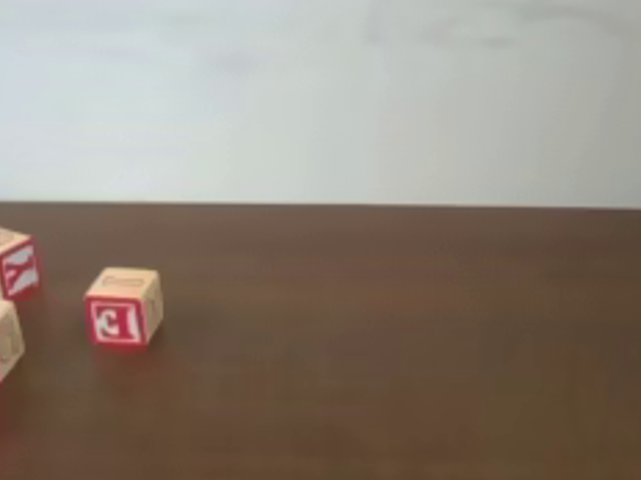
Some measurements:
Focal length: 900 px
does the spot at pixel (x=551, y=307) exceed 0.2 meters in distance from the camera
Yes.
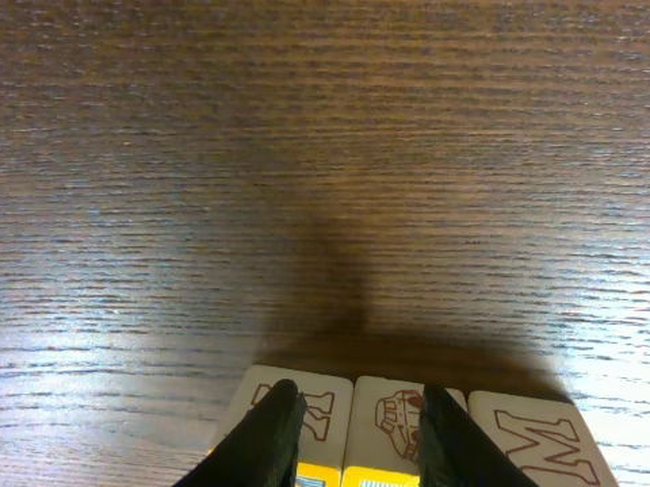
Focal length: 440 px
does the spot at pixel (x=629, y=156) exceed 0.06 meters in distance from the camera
Yes.
